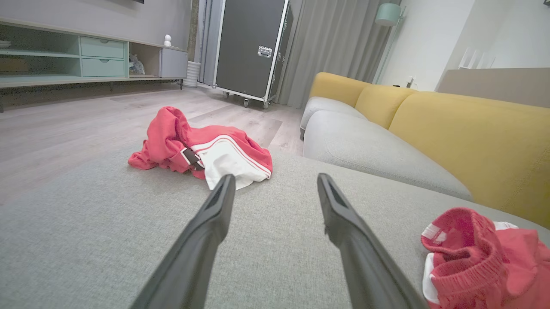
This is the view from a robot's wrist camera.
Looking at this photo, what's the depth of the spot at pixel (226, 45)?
Around 250 centimeters.
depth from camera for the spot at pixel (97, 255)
That's 19 centimeters.
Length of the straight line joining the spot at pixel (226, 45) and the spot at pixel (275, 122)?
About 113 centimeters.
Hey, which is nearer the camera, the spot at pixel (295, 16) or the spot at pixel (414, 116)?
the spot at pixel (414, 116)
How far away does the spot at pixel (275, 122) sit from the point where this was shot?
Looks like 239 centimeters.
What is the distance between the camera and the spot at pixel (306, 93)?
372 centimeters, roughly.
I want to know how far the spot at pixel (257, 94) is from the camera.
The depth is 268 centimeters.
